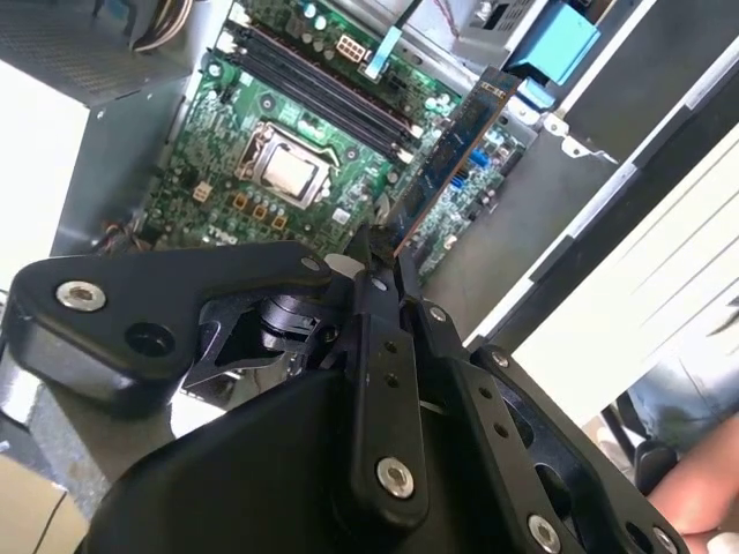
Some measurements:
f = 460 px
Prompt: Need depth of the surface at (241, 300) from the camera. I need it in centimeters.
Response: 9 cm

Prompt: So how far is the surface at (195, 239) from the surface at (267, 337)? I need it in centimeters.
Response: 33 cm

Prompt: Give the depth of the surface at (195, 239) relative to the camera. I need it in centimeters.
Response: 41 cm

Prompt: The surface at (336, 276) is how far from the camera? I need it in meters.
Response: 0.12 m

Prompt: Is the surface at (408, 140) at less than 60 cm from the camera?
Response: yes

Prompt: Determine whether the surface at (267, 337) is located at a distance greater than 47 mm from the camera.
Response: yes

